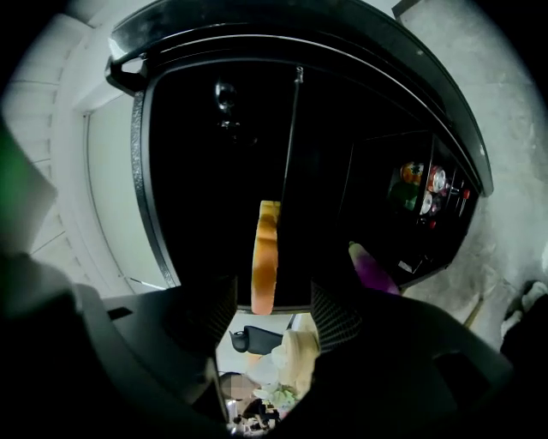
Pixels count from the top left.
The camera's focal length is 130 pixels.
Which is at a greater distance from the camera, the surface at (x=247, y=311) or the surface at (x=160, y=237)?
the surface at (x=247, y=311)
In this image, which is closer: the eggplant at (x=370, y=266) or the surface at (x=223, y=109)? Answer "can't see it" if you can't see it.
the surface at (x=223, y=109)
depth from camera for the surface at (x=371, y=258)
around 19.3 centimeters
